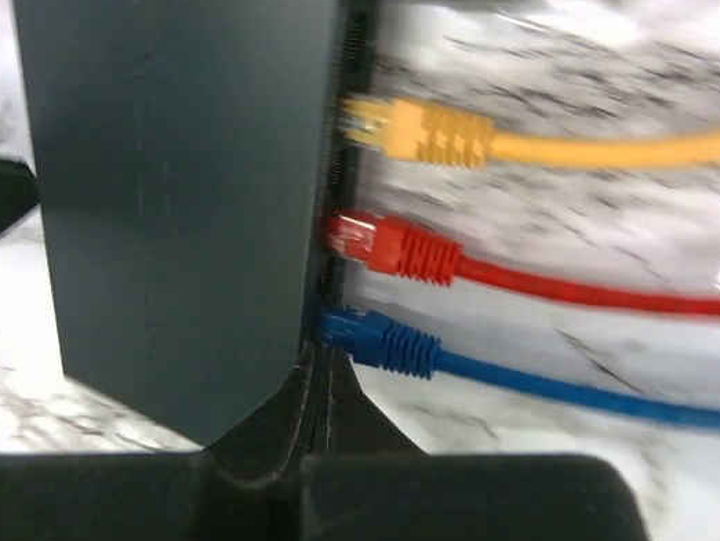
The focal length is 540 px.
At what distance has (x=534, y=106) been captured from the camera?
0.406 ft

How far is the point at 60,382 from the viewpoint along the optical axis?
9.82 inches

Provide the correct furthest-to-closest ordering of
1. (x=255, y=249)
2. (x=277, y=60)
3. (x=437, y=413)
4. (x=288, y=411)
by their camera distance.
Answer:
(x=437, y=413) > (x=255, y=249) > (x=277, y=60) > (x=288, y=411)

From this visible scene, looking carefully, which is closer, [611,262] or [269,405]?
[269,405]

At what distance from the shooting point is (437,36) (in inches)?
5.01

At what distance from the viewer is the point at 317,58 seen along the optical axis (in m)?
0.114

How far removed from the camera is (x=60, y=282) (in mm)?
181

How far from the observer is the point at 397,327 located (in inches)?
5.69

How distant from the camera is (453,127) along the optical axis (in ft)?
0.390

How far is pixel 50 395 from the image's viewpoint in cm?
25.7

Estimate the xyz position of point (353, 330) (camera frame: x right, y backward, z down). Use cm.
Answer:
(-0.2, -14.3, 1.6)

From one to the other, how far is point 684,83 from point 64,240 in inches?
6.85

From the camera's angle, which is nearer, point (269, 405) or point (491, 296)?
point (269, 405)

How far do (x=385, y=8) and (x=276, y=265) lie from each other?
0.067 metres

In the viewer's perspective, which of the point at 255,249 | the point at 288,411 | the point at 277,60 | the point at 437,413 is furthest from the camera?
the point at 437,413

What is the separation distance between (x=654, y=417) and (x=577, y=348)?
2.4 cm

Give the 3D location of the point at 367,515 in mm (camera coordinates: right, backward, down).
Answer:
(0, -31, 14)

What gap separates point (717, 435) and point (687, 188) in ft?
0.204

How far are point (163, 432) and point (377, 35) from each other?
0.595 feet

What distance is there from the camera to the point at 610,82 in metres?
0.116

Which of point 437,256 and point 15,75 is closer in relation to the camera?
point 437,256

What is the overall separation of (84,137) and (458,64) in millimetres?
103

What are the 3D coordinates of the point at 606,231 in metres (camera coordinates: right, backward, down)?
(0.057, -0.127, -0.009)
